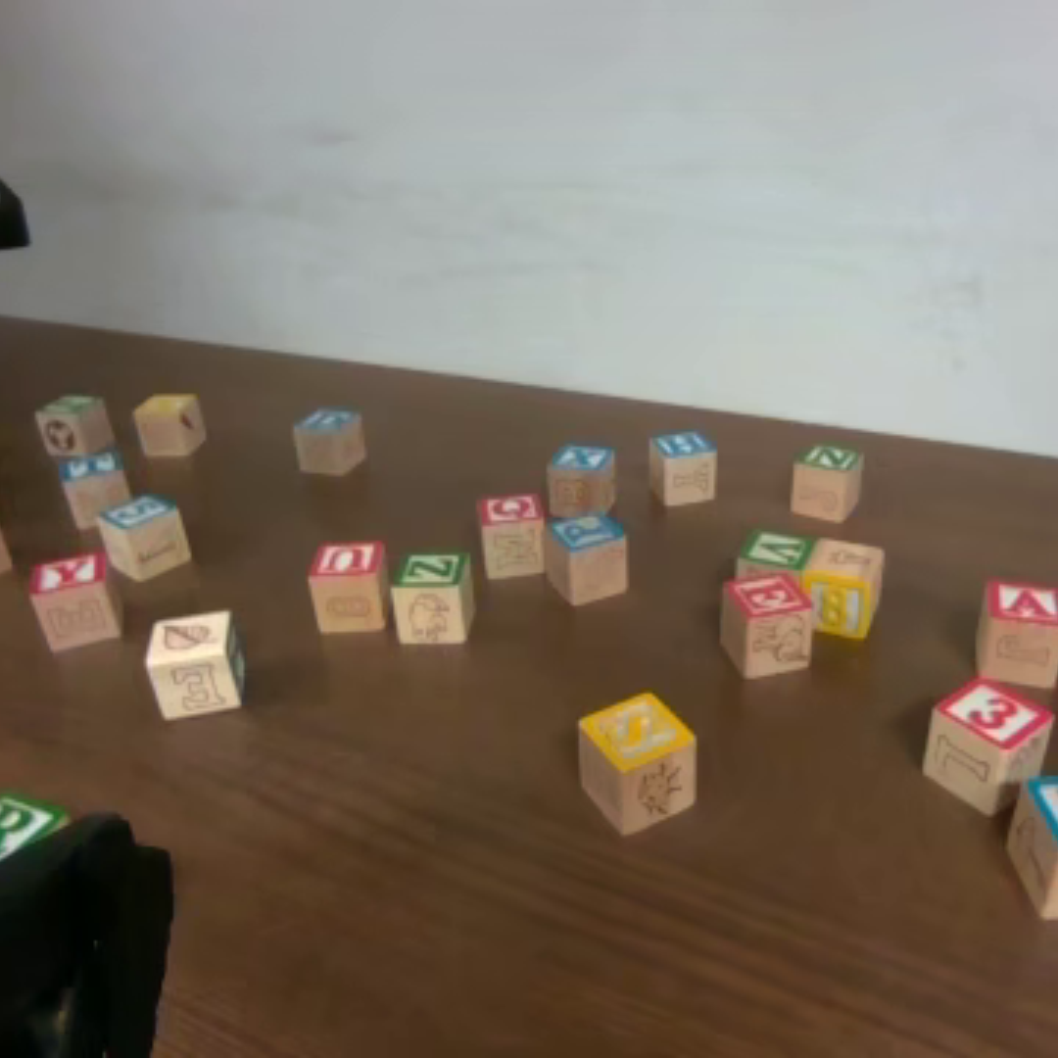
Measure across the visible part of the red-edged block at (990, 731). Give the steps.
True span ~ 4.1 cm
Endpoints: (960, 797), (1010, 690)
Apparent span = sqrt((1010 - 960)**2 + (797 - 690)**2) = 118 px
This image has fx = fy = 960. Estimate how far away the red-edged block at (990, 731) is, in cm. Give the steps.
Distance = focal length * true span / apparent span = 960 * 4.1 / 118 = 33.4 cm
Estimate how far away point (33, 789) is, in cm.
35.4
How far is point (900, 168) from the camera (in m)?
0.546
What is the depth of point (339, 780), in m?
0.355
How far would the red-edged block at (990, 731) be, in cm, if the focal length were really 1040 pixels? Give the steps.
Distance = focal length * true span / apparent span = 1040 * 4.1 / 118 = 36.1 cm
